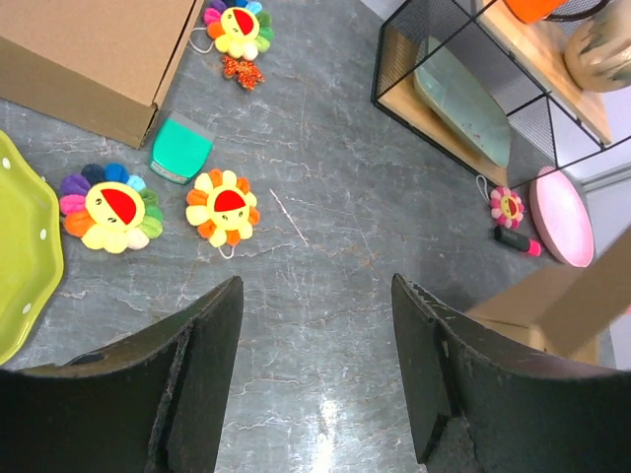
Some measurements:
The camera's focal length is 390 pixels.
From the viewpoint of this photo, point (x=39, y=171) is 27.3 centimetres away.
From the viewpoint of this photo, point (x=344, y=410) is 36.0 centimetres away.
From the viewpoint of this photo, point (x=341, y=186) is 43.9 centimetres away.
